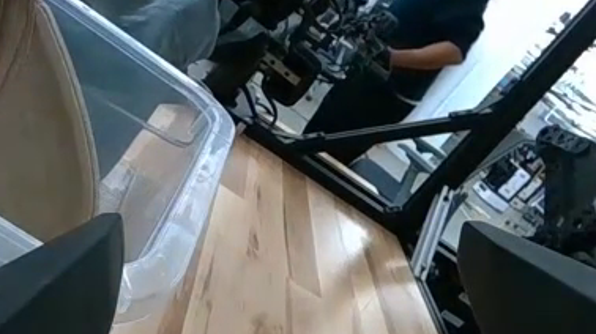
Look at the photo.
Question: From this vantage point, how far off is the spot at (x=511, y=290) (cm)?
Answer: 9.0 cm

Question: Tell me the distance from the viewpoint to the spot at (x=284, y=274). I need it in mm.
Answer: 453 mm

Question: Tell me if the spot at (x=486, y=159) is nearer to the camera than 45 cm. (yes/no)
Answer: No

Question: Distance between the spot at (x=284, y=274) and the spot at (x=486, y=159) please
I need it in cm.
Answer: 48.2 cm

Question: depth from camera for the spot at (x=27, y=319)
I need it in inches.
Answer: 2.4 in

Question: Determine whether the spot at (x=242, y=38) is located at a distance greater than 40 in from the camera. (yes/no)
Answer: No

